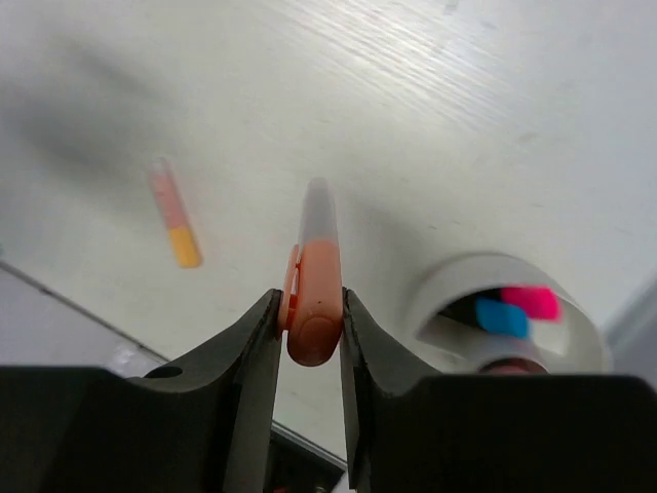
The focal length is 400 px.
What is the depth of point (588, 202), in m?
0.35
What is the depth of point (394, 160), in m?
0.37
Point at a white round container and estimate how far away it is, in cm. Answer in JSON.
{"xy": [569, 346], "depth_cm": 35.7}
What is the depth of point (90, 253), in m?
0.46
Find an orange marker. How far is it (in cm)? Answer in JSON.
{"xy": [160, 177], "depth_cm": 41.4}
